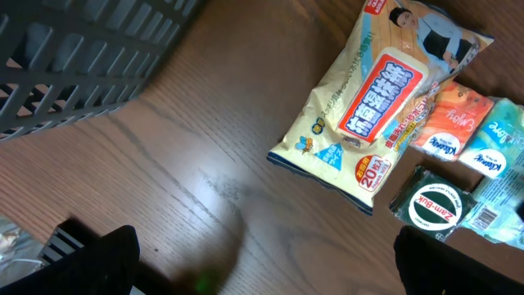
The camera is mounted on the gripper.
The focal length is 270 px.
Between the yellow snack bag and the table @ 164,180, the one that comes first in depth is the yellow snack bag.
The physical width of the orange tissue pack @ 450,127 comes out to 1.8 inches.
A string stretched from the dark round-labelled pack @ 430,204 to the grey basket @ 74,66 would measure 13.6 inches.
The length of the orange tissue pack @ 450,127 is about 2.9 inches.
